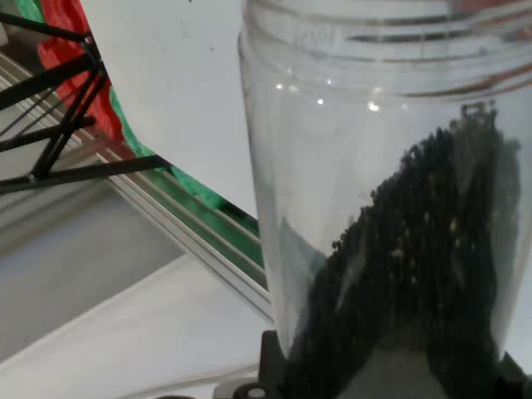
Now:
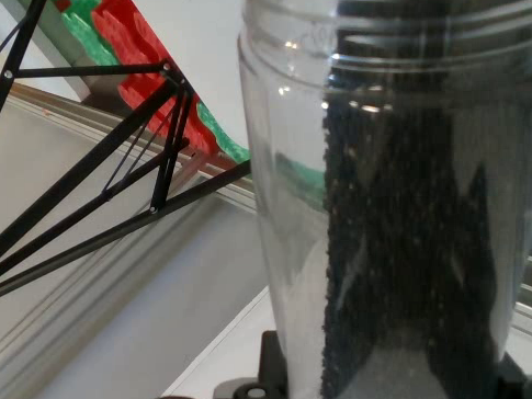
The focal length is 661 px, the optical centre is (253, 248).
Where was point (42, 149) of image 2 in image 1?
out of view
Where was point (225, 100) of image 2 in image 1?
[134, 91]
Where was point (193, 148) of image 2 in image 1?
[98, 129]
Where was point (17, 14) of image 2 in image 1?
out of view
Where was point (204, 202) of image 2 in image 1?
[97, 184]
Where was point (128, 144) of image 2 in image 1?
[31, 102]
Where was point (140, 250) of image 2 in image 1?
[14, 215]
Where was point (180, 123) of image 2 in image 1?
[86, 101]
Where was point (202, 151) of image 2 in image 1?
[106, 135]
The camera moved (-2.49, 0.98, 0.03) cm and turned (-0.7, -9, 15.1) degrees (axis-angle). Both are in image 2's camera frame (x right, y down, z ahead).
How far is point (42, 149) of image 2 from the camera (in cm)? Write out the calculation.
In image 1: out of view, so can't triangulate
Depth by eye ≈ 166.2 cm
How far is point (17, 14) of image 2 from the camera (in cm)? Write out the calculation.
In image 1: out of view, so can't triangulate
Depth by eye ≈ 116.3 cm
